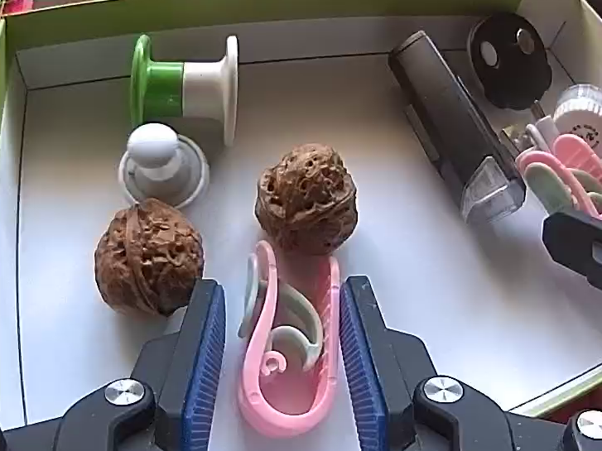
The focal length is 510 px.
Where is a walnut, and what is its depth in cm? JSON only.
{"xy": [147, 252], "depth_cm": 11.5}
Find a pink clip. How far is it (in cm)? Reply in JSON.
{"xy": [281, 398], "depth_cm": 11.1}
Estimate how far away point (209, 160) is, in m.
0.160
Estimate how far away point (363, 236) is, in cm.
15.1
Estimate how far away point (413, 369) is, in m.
0.086
